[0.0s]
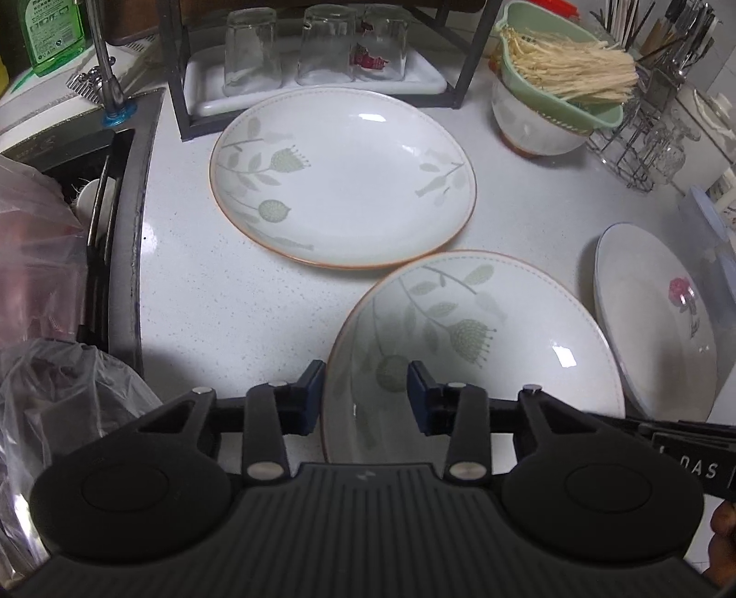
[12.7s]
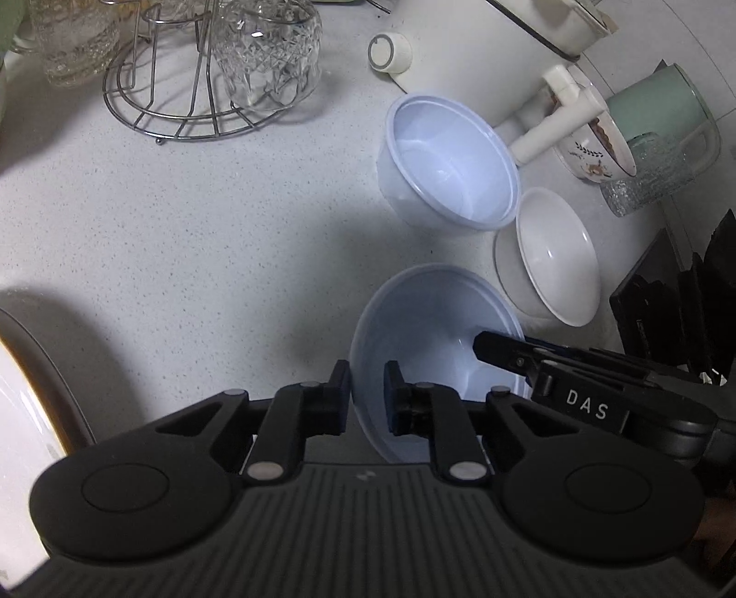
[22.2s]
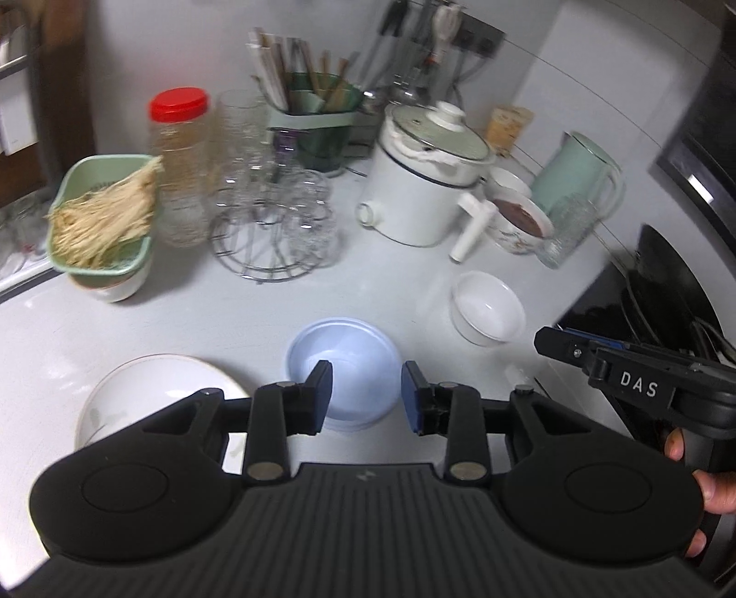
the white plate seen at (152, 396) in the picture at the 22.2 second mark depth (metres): 0.284
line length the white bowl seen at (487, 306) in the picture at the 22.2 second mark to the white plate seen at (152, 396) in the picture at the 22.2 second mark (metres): 0.467
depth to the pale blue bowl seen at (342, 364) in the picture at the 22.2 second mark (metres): 0.389
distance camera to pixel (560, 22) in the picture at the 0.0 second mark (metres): 0.243
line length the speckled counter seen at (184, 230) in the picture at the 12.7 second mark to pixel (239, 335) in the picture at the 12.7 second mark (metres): 0.072
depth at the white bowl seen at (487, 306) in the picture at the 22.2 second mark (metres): 0.512
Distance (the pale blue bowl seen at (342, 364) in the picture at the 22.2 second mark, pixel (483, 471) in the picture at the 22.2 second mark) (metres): 0.337
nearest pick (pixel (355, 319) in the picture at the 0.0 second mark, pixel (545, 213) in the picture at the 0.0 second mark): pixel (355, 319) in the picture at the 0.0 second mark
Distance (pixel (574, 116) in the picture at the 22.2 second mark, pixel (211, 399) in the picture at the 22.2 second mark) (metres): 1.120
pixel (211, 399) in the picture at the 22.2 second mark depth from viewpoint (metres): 0.090
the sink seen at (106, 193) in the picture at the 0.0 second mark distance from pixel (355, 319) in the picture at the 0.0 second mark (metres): 0.262
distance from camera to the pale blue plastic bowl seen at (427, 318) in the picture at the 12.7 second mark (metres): 0.202
